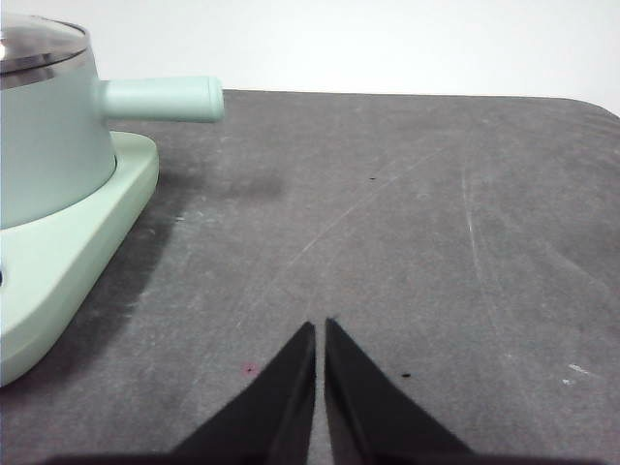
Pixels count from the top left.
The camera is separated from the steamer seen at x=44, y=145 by 26 centimetres.
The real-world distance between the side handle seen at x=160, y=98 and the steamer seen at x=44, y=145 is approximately 8 centimetres.
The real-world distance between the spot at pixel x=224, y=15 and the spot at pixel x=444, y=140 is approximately 37 centimetres.
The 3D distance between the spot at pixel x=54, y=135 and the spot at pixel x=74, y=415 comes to 16 centimetres.
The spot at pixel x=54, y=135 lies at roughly 26 centimetres from the camera.
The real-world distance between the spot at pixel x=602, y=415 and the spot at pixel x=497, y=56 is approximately 59 centimetres.
